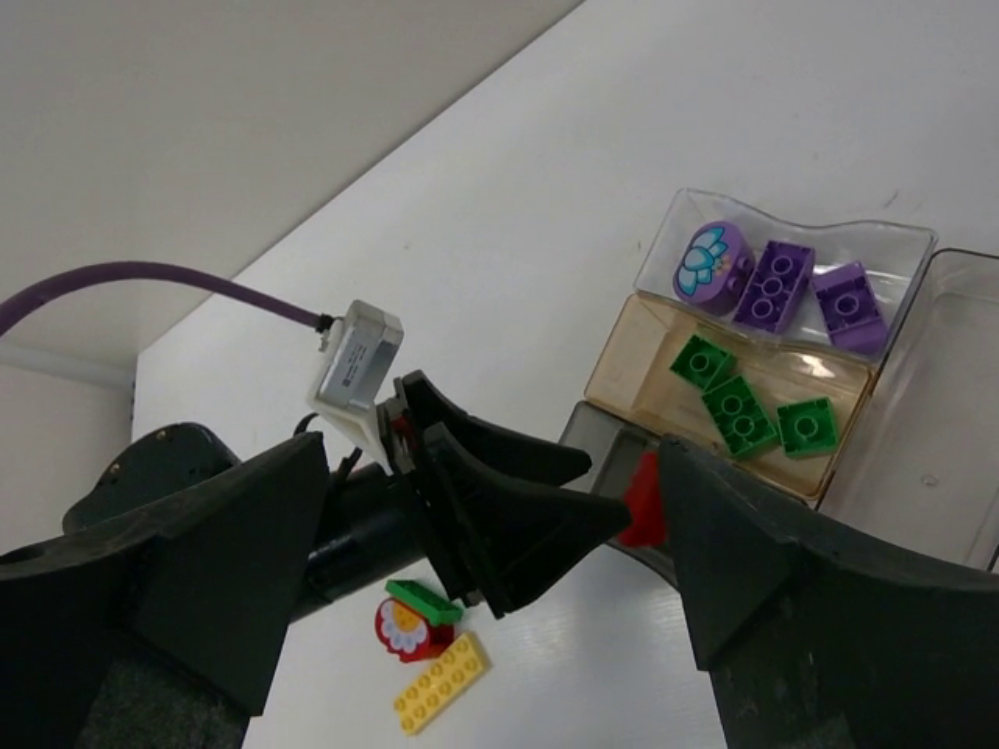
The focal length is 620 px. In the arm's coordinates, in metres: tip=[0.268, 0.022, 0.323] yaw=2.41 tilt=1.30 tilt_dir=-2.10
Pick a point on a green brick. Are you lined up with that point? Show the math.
Green brick: at (743, 425)
Where the gripper would land if it went straight down: (789, 544)
Gap right in the picture ≈ -0.014 m
Gap up in the picture ≈ 0.075 m
Picture right, in the arm's axes = (cos(yaw), sin(yaw)) = (cos(2.41), sin(2.41)) = (-0.744, 0.668)
Picture up, in the arm's axes = (-sin(yaw), cos(yaw)) = (-0.668, -0.744)
Move = gap right × picture right + gap up × picture up = -0.014 × (-0.744, 0.668) + 0.075 × (-0.668, -0.744) = (-0.040, -0.065) m
Target = tip + move = (0.268, 0.022) + (-0.040, -0.065) = (0.228, -0.043) m
Length of the move = √((-0.040)² + (-0.065)²) = 0.076 m
Lined up (within 0.02 m)? 0.076 ≥ 0.02, so no
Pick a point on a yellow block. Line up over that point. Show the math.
Yellow block: at (459, 667)
Where the gripper would land if it went straight down: (789, 544)
Gap right in the picture ≈ -0.256 m
Gap up in the picture ≈ -0.083 m
Picture right, in the arm's axes = (cos(yaw), sin(yaw)) = (cos(2.41), sin(2.41)) = (-0.744, 0.668)
Picture up, in the arm's axes = (-sin(yaw), cos(yaw)) = (-0.668, -0.744)
Move = gap right × picture right + gap up × picture up = -0.256 × (-0.744, 0.668) + (-0.083) × (-0.668, -0.744) = (0.246, -0.109) m
Target = tip + move = (0.268, 0.022) + (0.246, -0.109) = (0.514, -0.087) m
Length of the move = √(0.246² + (-0.109)²) = 0.269 m
Lined up to begin with (within 0.02 m)? 0.269 ≥ 0.02, so no
